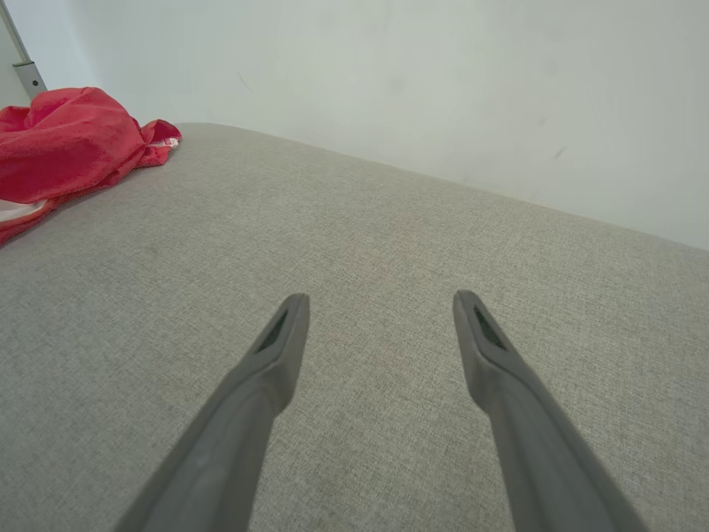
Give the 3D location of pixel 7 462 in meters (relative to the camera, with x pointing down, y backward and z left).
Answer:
(0.091, -0.171, 0.162)

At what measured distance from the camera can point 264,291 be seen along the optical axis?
0.235 metres

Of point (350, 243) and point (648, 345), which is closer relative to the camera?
point (648, 345)

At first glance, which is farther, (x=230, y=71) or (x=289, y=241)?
(x=230, y=71)

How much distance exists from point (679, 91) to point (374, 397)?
46.9 cm

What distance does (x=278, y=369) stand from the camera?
0.282ft

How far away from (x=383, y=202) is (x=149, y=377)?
21.7cm

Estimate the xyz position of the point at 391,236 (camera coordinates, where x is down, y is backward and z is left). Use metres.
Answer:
(-0.023, -0.278, -0.029)

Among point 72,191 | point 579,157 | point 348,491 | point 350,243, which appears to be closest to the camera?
point 348,491

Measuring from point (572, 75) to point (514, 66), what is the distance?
0.070m

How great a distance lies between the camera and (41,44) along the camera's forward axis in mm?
1035

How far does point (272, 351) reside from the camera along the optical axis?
89mm

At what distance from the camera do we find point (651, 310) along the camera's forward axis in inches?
8.00

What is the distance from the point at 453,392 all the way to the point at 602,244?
0.194 meters

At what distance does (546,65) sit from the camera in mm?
425

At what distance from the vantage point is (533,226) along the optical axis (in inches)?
11.45

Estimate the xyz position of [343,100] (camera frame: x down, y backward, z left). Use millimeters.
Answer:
(-268, -615, 15)

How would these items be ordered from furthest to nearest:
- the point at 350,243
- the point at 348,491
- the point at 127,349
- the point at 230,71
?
the point at 230,71 → the point at 350,243 → the point at 127,349 → the point at 348,491

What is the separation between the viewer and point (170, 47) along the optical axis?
2.558ft

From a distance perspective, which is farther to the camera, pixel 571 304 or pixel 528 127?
pixel 528 127

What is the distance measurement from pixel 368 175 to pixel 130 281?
22.6 centimetres

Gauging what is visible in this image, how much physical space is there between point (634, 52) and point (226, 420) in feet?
1.696

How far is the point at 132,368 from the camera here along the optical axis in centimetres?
20.0
